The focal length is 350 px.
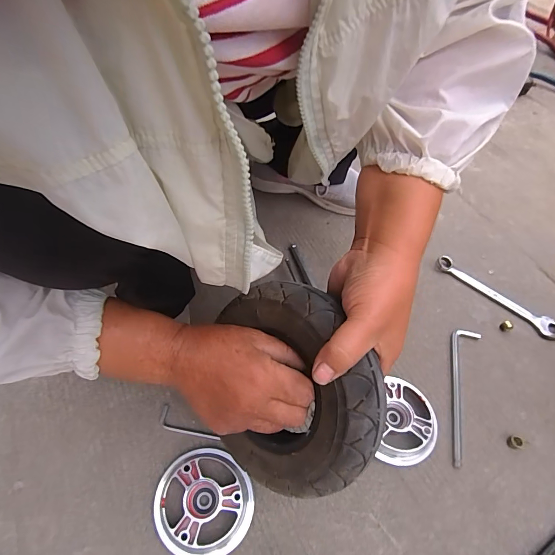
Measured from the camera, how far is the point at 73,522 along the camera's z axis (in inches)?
13.58

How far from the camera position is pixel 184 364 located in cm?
26.9

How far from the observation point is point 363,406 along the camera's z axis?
24.6 centimetres

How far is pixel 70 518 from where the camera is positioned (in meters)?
0.347

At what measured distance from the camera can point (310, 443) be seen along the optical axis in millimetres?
267

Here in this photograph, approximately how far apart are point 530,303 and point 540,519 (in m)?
0.305

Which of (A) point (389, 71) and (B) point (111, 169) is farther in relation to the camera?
(A) point (389, 71)

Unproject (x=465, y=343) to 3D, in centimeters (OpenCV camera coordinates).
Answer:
(27.0, 9.9, 52.0)

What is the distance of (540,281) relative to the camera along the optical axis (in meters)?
0.595

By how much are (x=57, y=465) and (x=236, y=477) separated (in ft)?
0.689

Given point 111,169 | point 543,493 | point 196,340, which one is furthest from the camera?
point 543,493

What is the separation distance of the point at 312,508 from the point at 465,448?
0.660ft

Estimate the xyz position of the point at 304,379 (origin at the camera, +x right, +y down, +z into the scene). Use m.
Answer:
(0.020, 0.082, 0.273)

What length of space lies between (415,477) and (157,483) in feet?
0.979

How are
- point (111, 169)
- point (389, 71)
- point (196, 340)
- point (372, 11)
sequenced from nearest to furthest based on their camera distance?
1. point (111, 169)
2. point (372, 11)
3. point (389, 71)
4. point (196, 340)

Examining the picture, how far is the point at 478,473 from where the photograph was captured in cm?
40.9

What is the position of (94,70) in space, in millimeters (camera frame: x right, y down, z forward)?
(-62, -68, 117)

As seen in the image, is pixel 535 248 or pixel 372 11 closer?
pixel 372 11

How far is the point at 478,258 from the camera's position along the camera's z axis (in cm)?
61.8

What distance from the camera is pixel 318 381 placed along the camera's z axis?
0.241 meters

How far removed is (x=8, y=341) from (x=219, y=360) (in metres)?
0.140

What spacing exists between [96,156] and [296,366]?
0.216m

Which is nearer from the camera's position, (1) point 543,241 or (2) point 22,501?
(2) point 22,501
